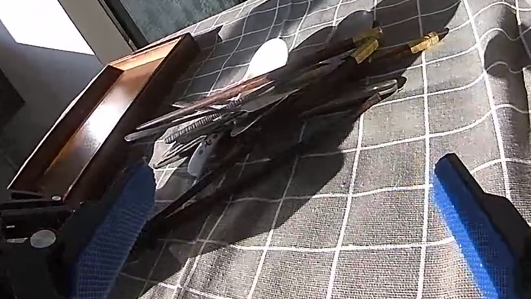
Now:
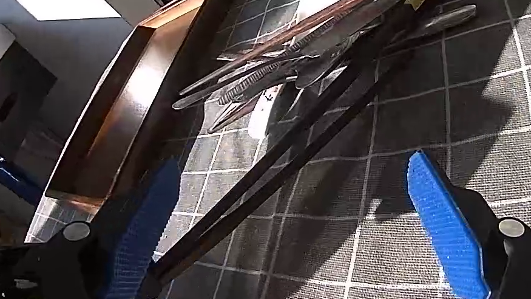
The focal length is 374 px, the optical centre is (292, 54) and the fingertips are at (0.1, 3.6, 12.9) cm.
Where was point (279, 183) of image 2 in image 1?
[206, 215]
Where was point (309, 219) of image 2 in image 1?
[224, 246]
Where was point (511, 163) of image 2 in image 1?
[400, 214]
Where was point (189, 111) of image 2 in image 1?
[140, 147]
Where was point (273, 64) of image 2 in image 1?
[216, 115]
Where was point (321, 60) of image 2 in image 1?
[255, 115]
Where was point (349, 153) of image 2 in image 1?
[266, 195]
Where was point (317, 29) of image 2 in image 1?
[259, 89]
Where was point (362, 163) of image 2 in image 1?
[275, 204]
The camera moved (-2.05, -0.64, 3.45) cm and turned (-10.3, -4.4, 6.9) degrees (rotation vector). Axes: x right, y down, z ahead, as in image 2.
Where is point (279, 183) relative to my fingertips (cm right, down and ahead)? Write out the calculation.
In image 1: (206, 215)
Lens distortion: too large to triangulate
Estimated depth ~ 19.2 cm
Right of the camera ~ -0.7 cm
Down from the camera ~ 6.9 cm
Offset = (right, down, depth) - fingertips = (-0.7, 6.9, 19.2) - (0.1, 3.6, 12.9) = (-0.8, 3.3, 6.3) cm
If I closed now, would that point be between the fingertips? no
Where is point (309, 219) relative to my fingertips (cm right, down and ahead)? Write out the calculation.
In image 1: (224, 246)
Lens distortion: too large to triangulate
Estimated depth ~ 17.5 cm
Right of the camera ~ 0.9 cm
Down from the camera ~ 8.3 cm
Offset = (right, down, depth) - fingertips = (0.9, 8.3, 17.5) - (0.1, 3.6, 12.9) = (0.8, 4.7, 4.6) cm
If I closed now, would that point be between the fingertips? no
